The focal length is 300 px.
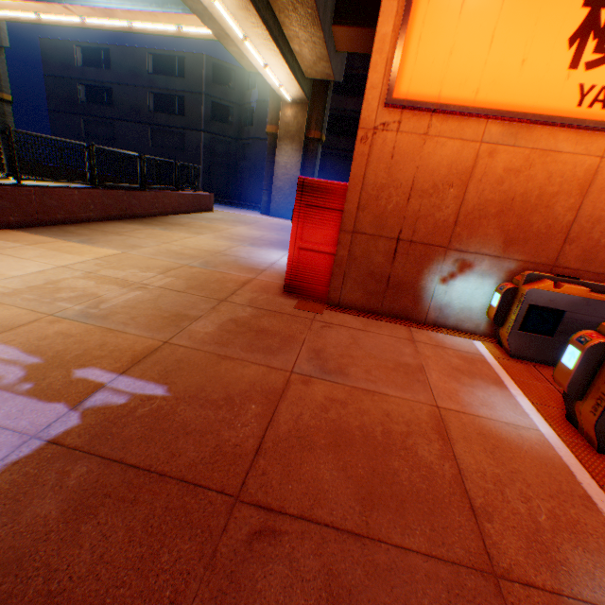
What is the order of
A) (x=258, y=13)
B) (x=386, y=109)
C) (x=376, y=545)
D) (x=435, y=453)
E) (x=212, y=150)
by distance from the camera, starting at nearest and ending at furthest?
(x=376, y=545), (x=435, y=453), (x=386, y=109), (x=258, y=13), (x=212, y=150)

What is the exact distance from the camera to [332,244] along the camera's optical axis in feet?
17.1

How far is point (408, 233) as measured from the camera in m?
4.76

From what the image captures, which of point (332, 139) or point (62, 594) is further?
point (332, 139)

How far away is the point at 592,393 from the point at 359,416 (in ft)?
6.98

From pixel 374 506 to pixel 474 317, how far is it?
3968mm

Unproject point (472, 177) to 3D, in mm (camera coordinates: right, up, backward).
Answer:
(2443, 1803, -4355)

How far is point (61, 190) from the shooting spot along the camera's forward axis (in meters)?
8.06

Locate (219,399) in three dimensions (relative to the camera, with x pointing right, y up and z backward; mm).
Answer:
(-738, -864, -2697)

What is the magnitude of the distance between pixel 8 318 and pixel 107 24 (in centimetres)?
1728

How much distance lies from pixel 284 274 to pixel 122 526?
5540 millimetres

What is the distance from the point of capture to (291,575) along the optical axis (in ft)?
5.08

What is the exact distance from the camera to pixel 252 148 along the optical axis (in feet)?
92.9

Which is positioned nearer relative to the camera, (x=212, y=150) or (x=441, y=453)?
(x=441, y=453)

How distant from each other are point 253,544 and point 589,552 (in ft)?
6.82

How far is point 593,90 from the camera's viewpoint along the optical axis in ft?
12.0

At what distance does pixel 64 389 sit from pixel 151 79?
35.1 metres

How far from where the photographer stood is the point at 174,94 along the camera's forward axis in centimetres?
2783

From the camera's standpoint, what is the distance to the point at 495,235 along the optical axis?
4.54m

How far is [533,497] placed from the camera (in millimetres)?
2203

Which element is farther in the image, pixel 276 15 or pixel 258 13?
pixel 276 15

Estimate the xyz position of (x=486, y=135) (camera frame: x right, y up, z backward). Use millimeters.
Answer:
(2533, 2299, -4168)

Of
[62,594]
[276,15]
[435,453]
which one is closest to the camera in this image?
[62,594]
